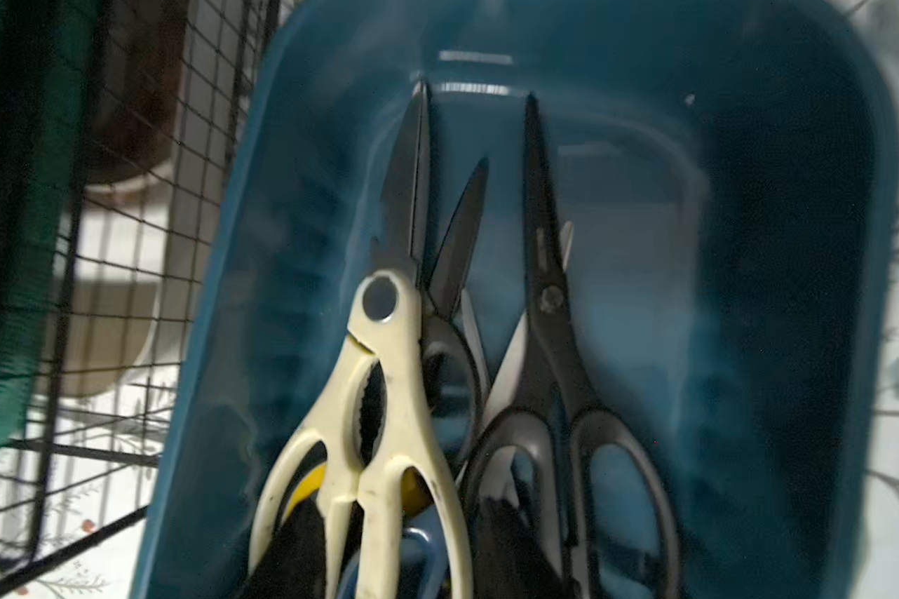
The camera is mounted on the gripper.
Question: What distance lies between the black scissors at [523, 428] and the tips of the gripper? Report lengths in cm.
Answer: 7.3 centimetres

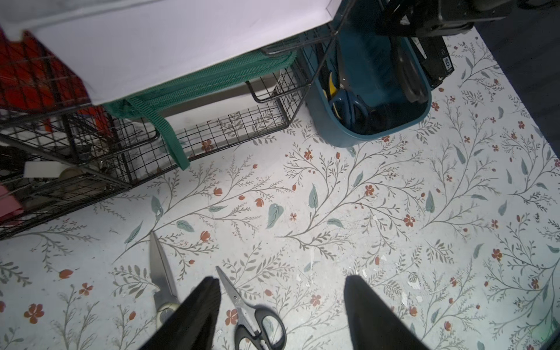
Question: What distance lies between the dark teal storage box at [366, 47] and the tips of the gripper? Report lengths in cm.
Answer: 38.4 centimetres

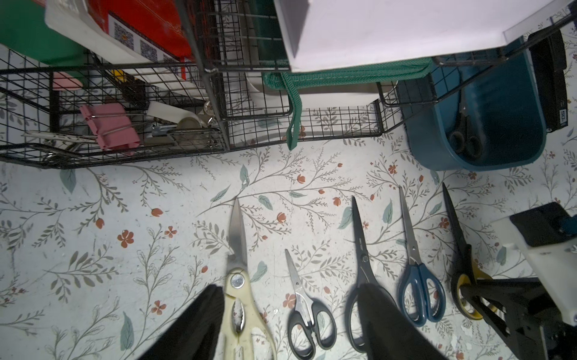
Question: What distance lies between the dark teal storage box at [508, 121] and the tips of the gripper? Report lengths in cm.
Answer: 39.9 centimetres

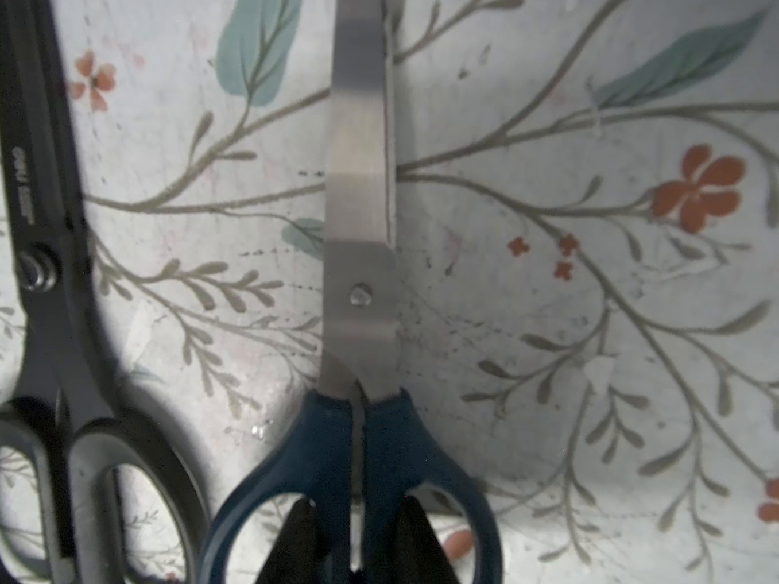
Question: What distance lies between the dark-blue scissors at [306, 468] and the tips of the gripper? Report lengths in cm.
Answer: 2.8 centimetres

